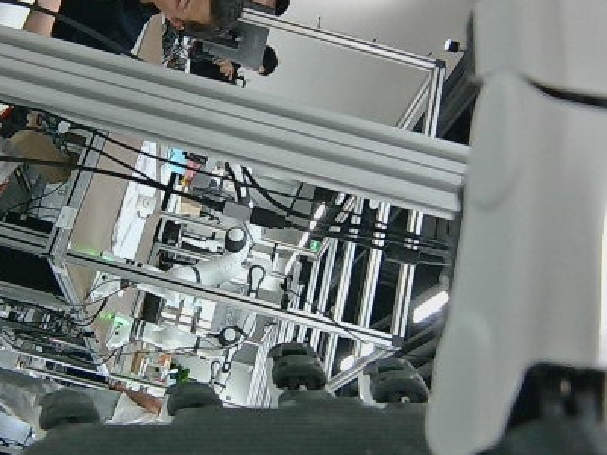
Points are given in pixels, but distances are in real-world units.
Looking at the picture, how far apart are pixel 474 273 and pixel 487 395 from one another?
14 mm

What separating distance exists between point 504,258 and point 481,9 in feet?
0.117

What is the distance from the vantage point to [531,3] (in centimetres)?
9.0

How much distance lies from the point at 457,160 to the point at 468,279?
1.645 ft

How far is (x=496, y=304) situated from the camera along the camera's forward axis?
0.082 metres

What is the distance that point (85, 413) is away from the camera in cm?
19.0

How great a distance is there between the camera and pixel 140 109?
22.49 inches

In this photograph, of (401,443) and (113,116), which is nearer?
(401,443)

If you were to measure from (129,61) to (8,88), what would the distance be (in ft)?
0.338

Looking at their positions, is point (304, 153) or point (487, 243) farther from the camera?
point (304, 153)

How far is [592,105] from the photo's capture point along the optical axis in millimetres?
84

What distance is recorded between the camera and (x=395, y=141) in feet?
1.875

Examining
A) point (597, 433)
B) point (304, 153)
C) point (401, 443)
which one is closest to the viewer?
point (597, 433)

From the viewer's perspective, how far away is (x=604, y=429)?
0.258 feet

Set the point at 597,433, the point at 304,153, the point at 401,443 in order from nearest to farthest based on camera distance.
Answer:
1. the point at 597,433
2. the point at 401,443
3. the point at 304,153

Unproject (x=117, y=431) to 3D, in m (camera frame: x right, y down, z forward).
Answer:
(-0.027, 0.030, 0.101)

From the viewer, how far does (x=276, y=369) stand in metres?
0.176

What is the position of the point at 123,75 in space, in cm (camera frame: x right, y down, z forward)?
(-15.0, -12.8, 57.6)

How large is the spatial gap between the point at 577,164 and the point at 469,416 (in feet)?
0.103

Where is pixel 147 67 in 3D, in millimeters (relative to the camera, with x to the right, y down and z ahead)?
(-131, -135, 583)

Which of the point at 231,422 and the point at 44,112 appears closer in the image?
the point at 231,422

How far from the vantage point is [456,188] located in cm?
57.5
